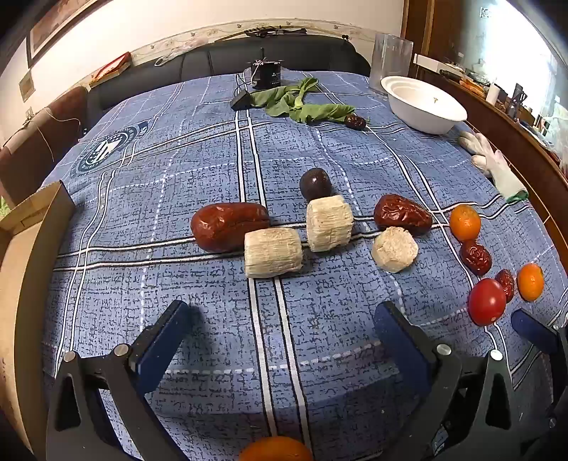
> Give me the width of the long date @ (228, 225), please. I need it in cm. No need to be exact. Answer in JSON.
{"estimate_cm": 3}
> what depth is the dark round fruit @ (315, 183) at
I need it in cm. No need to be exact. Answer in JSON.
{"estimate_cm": 15}
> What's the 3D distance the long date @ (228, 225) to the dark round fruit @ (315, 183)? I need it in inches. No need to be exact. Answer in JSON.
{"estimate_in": 3}
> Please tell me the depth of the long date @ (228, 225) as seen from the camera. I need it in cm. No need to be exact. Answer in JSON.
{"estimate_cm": 12}
